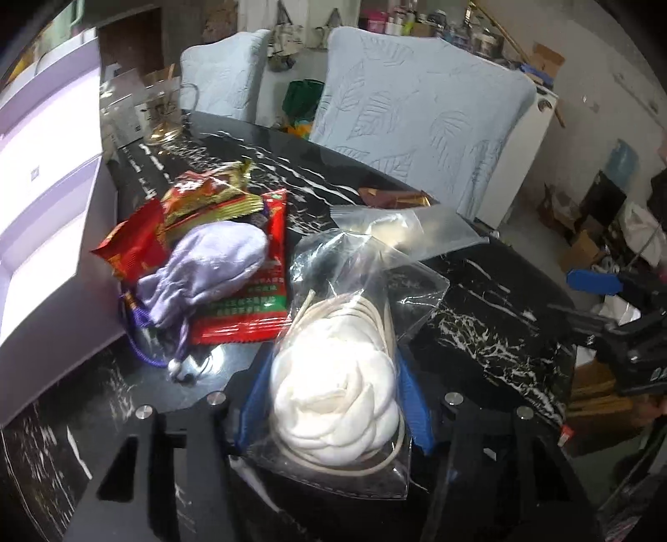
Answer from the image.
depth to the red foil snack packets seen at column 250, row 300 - 13.5 cm
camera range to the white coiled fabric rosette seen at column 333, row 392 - 8.8 cm
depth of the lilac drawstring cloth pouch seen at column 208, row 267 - 10.9 cm
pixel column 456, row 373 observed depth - 12.8 cm
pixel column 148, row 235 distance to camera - 10.8 cm
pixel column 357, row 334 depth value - 10.6 cm
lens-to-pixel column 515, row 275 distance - 18.2 cm
